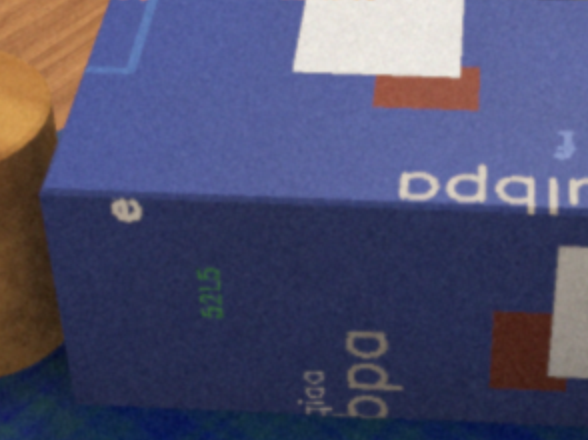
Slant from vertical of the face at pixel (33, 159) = 0 degrees
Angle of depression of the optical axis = 39 degrees
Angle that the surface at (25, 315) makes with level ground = 90 degrees
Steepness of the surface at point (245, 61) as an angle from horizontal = 0 degrees
